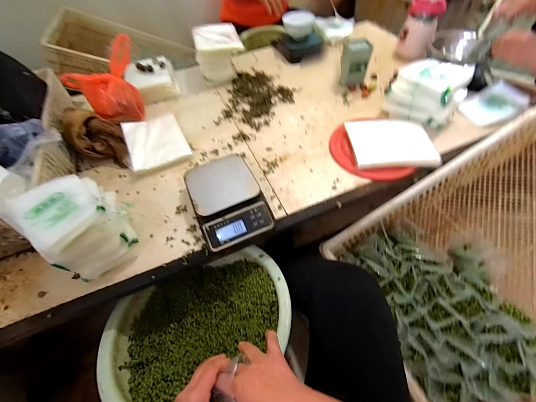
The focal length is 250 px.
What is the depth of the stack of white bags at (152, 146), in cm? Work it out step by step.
Edge pixels: (129, 163), (191, 150)
True size ≈ 18.0 cm
Apparent size = √((191 − 129)² + (163 − 150)²) = 63 px
Distance from the camera = focal length × true size ÷ apparent size = 250 × 18.0 ÷ 63 = 71.4 cm
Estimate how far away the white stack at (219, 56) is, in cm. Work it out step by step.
Edge pixels: (217, 23), (217, 84)
True size ≈ 21.3 cm
Apparent size = 84 − 23 = 61 px
Distance from the camera = focal length × true size ÷ apparent size = 250 × 21.3 ÷ 61 = 87.3 cm
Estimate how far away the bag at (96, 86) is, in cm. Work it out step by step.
Edge pixels: (59, 77), (143, 118)
True size ≈ 28.2 cm
Apparent size = √((143 − 59)² + (118 − 77)²) = 93 px
Distance from the camera = focal length × true size ÷ apparent size = 250 × 28.2 ÷ 93 = 75.8 cm
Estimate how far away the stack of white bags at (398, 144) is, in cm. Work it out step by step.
Edge pixels: (343, 124), (441, 164)
True size ≈ 27.5 cm
Apparent size = √((441 − 343)² + (164 − 124)²) = 106 px
Distance from the camera = focal length × true size ÷ apparent size = 250 × 27.5 ÷ 106 = 64.9 cm
